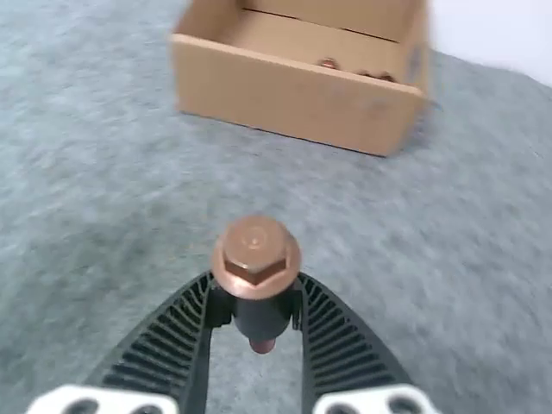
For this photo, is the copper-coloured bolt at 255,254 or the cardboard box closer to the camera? The copper-coloured bolt.
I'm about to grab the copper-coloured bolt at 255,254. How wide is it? ~2.4 cm.
